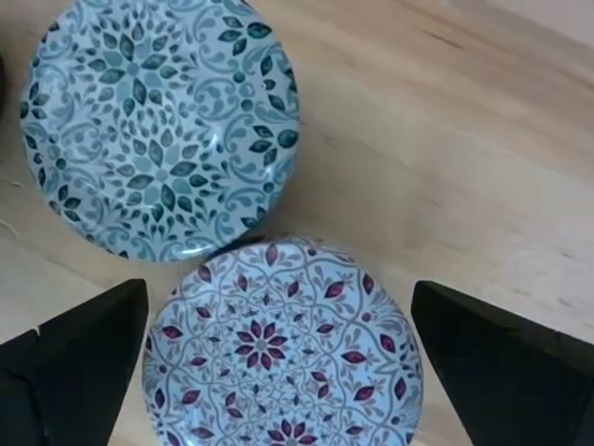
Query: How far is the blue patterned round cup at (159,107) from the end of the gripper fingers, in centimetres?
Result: Approximately 5.8 cm.
